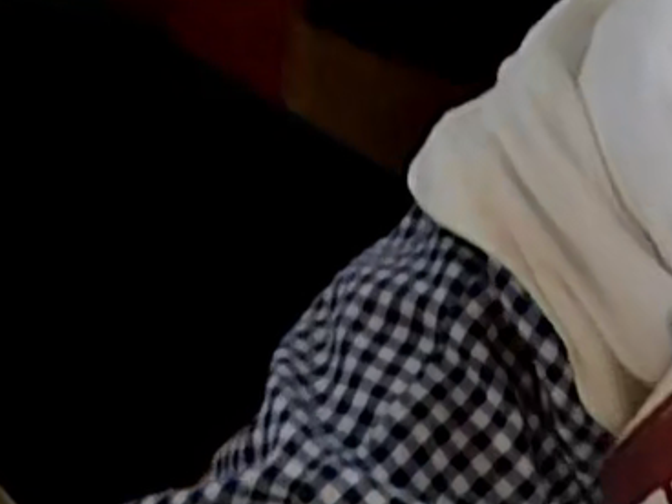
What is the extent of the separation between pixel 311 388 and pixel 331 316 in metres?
0.030

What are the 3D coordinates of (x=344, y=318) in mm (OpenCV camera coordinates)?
(2, 18, 339)

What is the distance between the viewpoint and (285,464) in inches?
11.54

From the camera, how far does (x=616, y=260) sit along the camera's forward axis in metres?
0.290

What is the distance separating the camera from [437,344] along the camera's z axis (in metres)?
0.323

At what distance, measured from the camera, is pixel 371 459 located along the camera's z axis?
0.308 meters

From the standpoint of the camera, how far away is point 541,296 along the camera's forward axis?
0.300m

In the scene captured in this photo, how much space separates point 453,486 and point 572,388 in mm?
39

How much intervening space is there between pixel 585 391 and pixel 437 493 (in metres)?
0.045

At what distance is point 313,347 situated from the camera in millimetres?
342

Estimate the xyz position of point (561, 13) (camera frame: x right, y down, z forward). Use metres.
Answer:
(0.066, -0.070, 0.357)

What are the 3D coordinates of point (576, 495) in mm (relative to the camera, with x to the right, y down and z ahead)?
(63, 64, 328)

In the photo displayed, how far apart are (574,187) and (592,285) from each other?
0.024 meters

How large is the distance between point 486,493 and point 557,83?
0.107 metres

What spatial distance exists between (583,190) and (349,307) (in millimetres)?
79

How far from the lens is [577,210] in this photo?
0.969ft

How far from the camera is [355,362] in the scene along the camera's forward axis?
1.067 feet

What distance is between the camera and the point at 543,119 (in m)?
0.307
